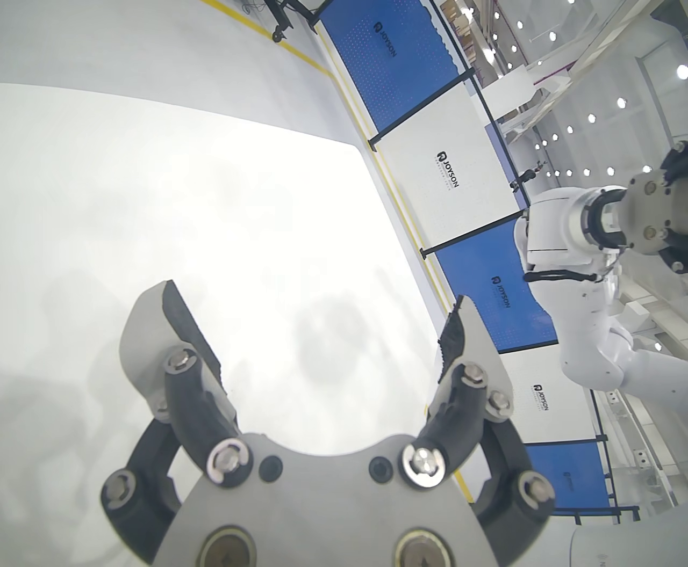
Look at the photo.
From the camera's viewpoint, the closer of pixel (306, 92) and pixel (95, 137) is pixel (95, 137).
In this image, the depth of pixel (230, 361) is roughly 0.7 ft.
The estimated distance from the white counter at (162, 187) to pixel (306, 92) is 8.0 ft.
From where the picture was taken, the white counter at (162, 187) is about 0.7 ft away.
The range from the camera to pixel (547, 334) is 9.1 ft.
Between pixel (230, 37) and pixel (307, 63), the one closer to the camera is pixel (230, 37).
